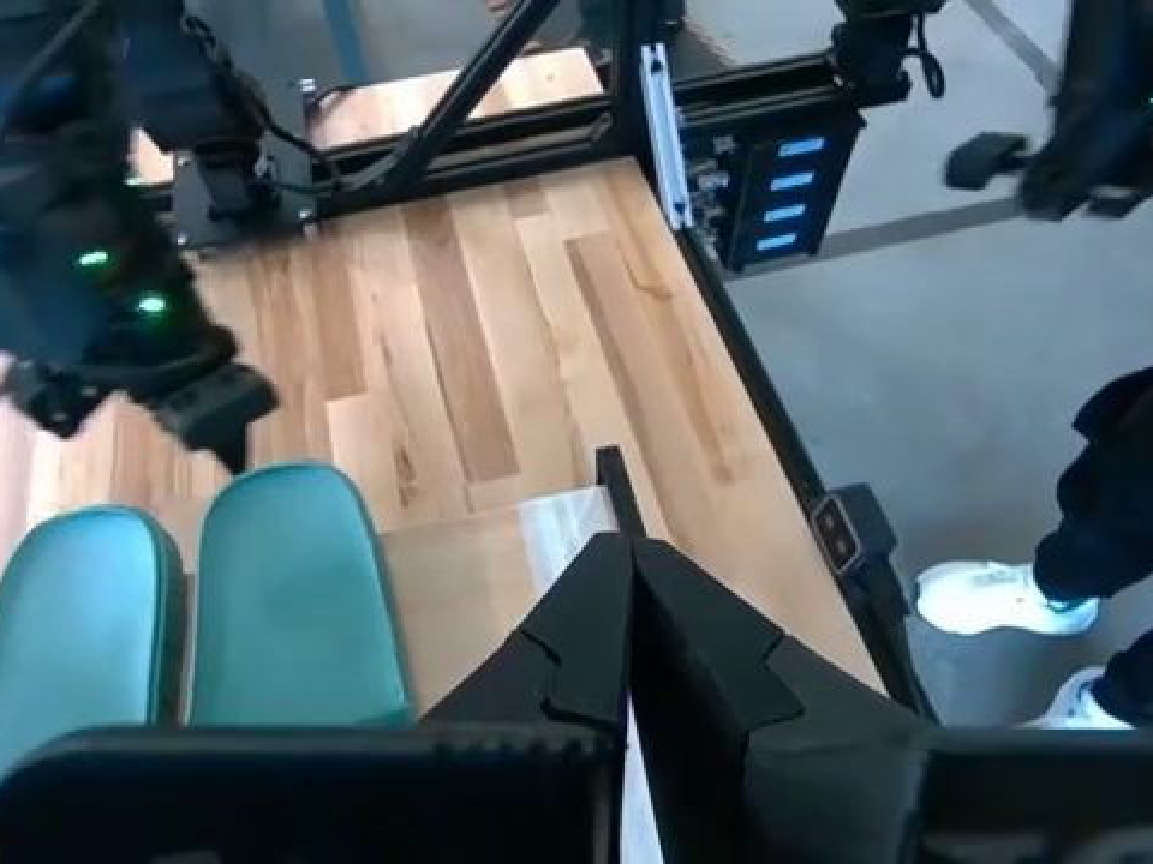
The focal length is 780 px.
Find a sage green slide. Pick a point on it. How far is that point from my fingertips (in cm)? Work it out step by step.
Where the fingertips would meet: pixel (639, 574), depth ≈ 11.0 cm
Sage green slide: pixel (299, 646), depth ≈ 33.0 cm
Ahead = object depth - fingertip depth = 33.0 - 11.0 = 22.0 cm
Right of the fingertips ≈ -12.4 cm
Down from the fingertips ≈ 6.9 cm
Total distance = √(ahead² + right² + down²) = √(22.0² + (-12.4)² + 6.9²) = 26.2 cm
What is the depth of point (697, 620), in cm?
7.7
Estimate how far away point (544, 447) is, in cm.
57.6
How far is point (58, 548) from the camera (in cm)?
36.1
